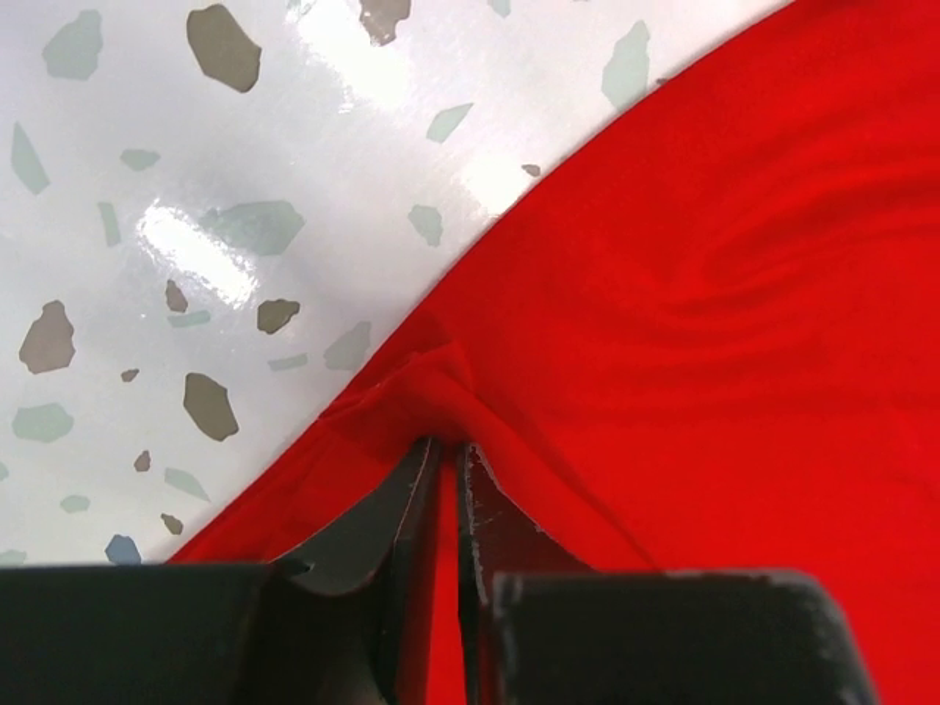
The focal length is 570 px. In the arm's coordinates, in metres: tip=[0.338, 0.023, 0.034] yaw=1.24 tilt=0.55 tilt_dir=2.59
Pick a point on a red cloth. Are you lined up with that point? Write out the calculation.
Red cloth: pixel (683, 348)
Where the gripper would land: (442, 426)
Error right in the picture ≈ 0.074 m
Error up in the picture ≈ 0.018 m
Picture right, in the arm's axes = (cos(yaw), sin(yaw)) = (cos(1.24), sin(1.24)) = (0.325, 0.946)
Picture up, in the arm's axes = (-sin(yaw), cos(yaw)) = (-0.946, 0.325)
Move = error right * picture right + error up * picture up = 0.074 * (0.325, 0.946) + 0.018 * (-0.946, 0.325) = (0.007, 0.076) m
Goal = tip + move = (0.338, 0.023) + (0.007, 0.076) = (0.345, 0.099) m
Length of the move = sqrt(0.007^2 + 0.076^2) = 0.076 m
Lined up (within 0.02 m)? 0.076 >= 0.02, so no
